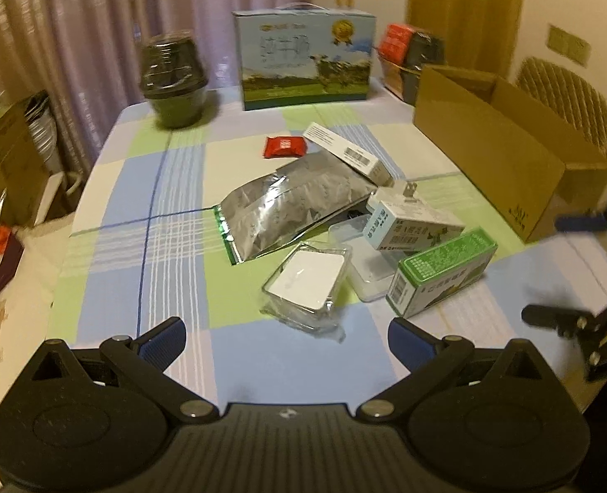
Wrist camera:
Operator: Pick the nearer of the white medicine box at x=413, y=225 and the long white box at x=348, y=151.
Robot: The white medicine box
Operator: In terms of distance to the camera, which is greater: the checked tablecloth at x=168, y=271 or the green medicine box at x=442, y=271?
Robot: The checked tablecloth
Operator: Give the depth of the silver foil pouch at x=285, y=205 relative to the camera.
Robot: About 33.0 centimeters
Operator: Estimate depth: the open cardboard box at x=501, y=146.
Robot: About 34.6 centimeters
Operator: In this picture, how far from the camera is the blue milk carton box at x=306, y=60?
Robot: About 52.3 centimeters
Operator: Report the depth value at the dark wrapped bowl at x=173, y=85.
Robot: About 44.2 centimeters
